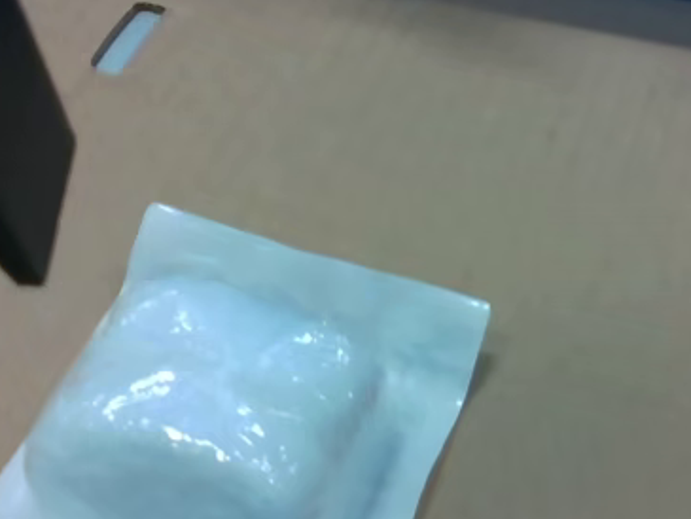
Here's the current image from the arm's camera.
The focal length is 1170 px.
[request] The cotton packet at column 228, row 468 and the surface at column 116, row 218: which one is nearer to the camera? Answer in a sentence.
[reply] I'd say the cotton packet at column 228, row 468.
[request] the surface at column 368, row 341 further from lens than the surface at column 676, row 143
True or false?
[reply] false
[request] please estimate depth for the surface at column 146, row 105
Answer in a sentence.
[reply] It's roughly 281 mm from the lens.
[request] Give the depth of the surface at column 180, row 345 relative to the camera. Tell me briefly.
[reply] 195 mm, roughly.
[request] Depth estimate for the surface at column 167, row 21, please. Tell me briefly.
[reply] 302 mm.
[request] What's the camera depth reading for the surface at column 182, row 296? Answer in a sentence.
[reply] The camera is 203 mm from the surface at column 182, row 296.
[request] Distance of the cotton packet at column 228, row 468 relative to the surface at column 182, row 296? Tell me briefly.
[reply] About 34 mm apart.
